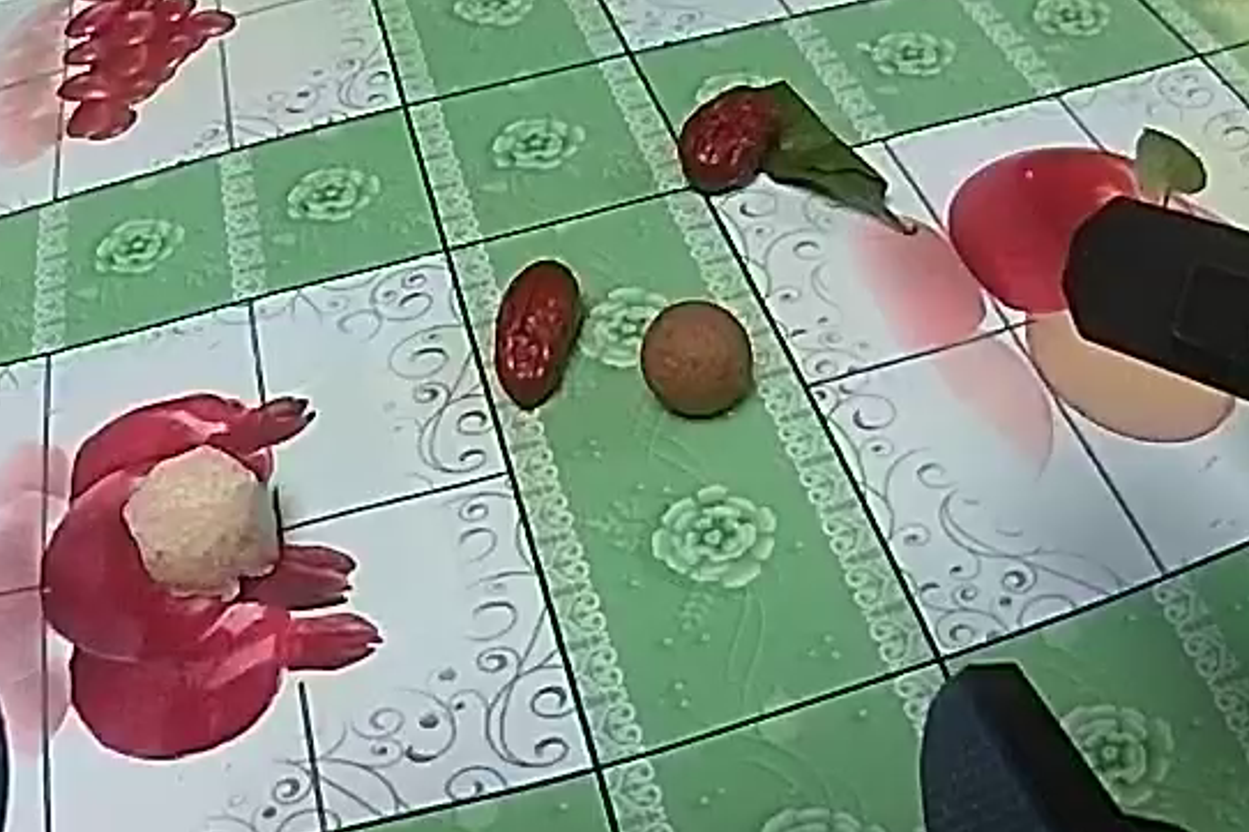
In a mirror-image copy of the picture, is the red date farther right than the pale rough fruit near [206, 522]?
No
In a NumPy image array indexed as img[row, col] with row 0 at the top, is the row index of the pale rough fruit near [206, 522] smaller than that of the red date?
No
If you rotated this photo by 180 degrees, would the red date be the lower of the two, compared with the pale rough fruit near [206, 522]?
Yes
If this photo were rotated 90 degrees clockwise, would the red date end up above or below the pale rough fruit near [206, 522]?
Below
